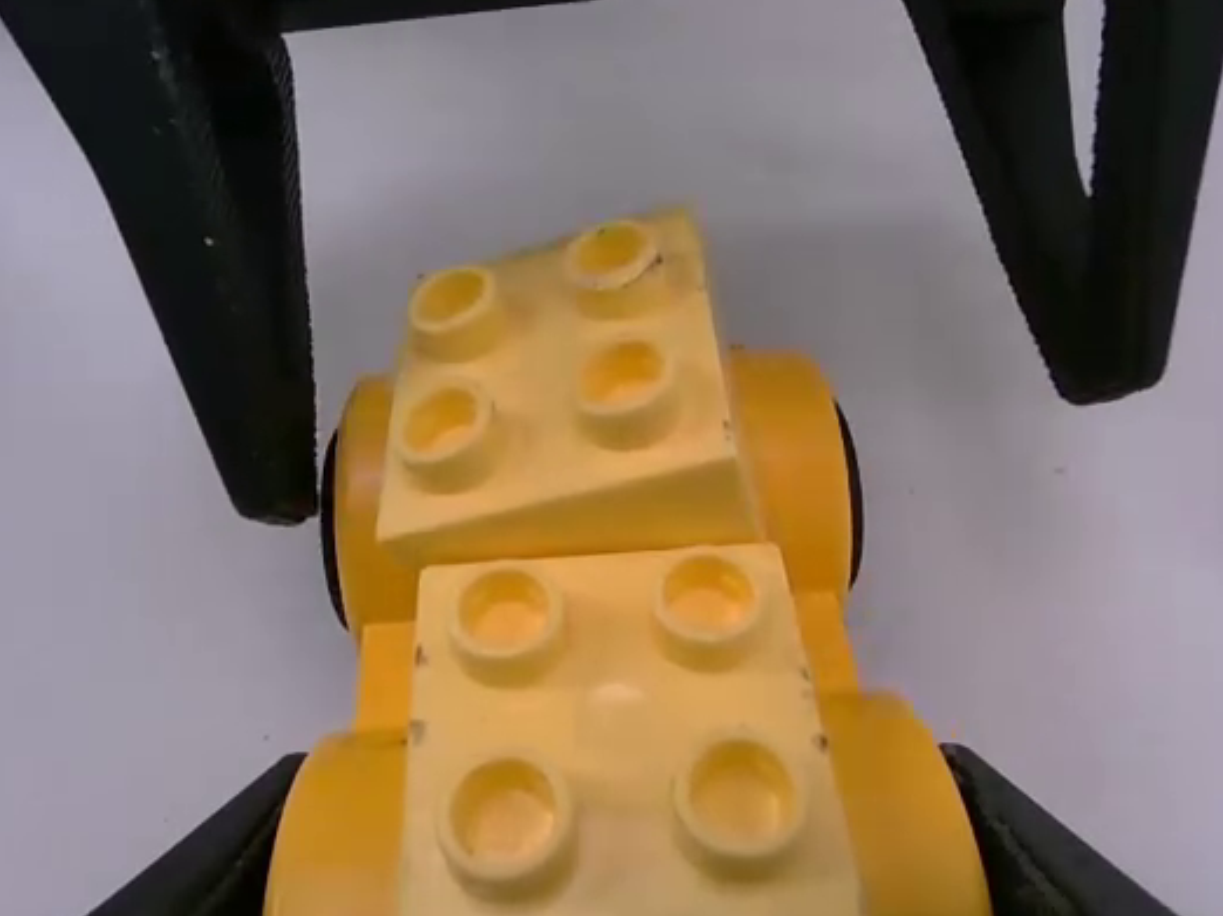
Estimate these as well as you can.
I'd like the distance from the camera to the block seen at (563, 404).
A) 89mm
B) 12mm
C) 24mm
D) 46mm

A

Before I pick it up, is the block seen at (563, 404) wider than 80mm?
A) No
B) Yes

A

